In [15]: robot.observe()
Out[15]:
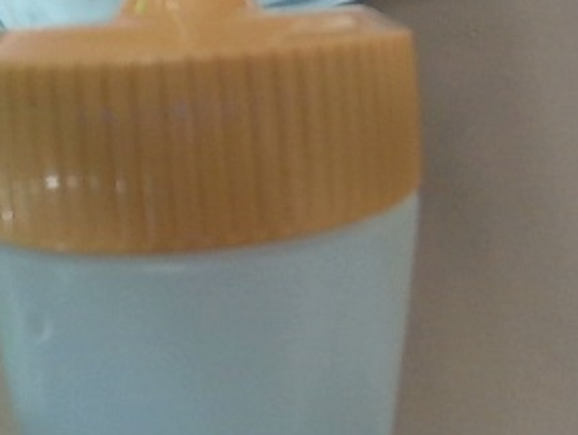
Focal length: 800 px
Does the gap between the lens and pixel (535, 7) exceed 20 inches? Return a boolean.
false

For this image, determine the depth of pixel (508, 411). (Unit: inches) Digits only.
13.6

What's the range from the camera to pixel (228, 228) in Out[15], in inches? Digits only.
3.3

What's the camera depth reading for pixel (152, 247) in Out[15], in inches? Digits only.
3.3

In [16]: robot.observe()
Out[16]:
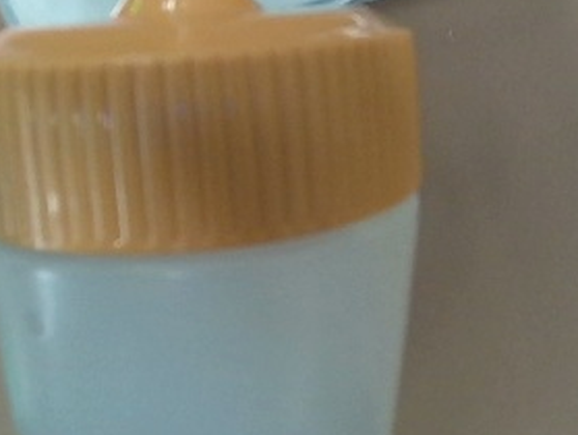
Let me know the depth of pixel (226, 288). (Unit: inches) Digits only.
3.5

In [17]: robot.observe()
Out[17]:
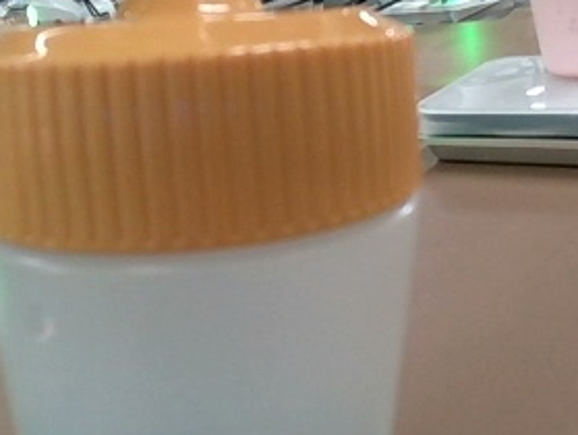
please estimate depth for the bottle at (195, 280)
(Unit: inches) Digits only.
3.4

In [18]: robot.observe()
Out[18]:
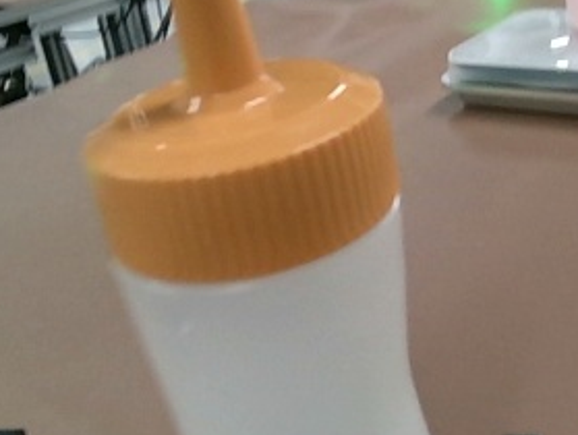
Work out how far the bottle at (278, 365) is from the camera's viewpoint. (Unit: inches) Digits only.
6.1

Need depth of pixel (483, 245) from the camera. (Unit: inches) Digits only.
15.6

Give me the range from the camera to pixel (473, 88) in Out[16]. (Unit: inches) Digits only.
11.4

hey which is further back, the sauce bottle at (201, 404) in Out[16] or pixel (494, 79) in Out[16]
pixel (494, 79) in Out[16]

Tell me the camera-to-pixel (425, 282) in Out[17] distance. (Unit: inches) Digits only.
14.8

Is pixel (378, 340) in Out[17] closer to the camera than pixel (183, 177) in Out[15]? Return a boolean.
false

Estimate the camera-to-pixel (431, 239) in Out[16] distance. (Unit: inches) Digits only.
12.9

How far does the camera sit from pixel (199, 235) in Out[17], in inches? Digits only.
3.4

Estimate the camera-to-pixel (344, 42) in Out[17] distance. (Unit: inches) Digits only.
3.4

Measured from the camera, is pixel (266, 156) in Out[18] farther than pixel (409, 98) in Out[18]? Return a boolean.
false

